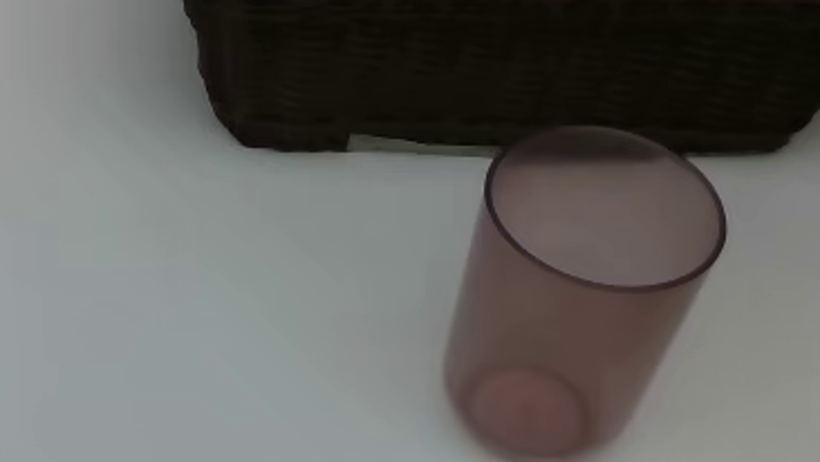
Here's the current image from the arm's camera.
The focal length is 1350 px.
How long does the mauve cup measure from end to end?
about 10.6 cm
Does the mauve cup measure wider than 9 cm across? (yes/no)
no
